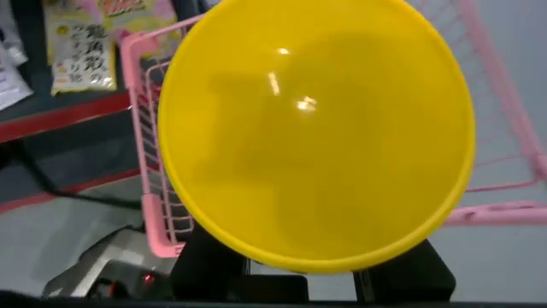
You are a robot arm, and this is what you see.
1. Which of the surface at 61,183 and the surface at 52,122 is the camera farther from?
Probably the surface at 61,183.
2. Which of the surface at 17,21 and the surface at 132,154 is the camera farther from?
Probably the surface at 132,154.
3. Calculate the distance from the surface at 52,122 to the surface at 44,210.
Looks like 630mm.
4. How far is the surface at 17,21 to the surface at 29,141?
Approximately 530mm.
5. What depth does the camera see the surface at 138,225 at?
1061mm, roughly.
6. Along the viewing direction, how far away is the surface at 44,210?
1053mm from the camera.
